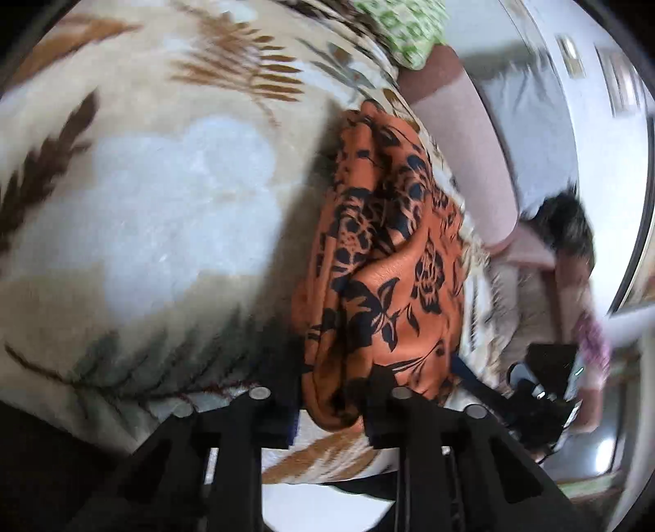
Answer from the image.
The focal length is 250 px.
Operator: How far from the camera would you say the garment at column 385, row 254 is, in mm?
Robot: 132 millimetres
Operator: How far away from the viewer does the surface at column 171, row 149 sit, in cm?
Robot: 9 centimetres
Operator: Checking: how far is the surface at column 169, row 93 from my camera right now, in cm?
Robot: 8 centimetres
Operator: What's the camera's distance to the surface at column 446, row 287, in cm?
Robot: 21 centimetres
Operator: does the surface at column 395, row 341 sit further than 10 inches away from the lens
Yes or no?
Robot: no
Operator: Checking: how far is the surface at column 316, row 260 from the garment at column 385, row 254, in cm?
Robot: 4 centimetres
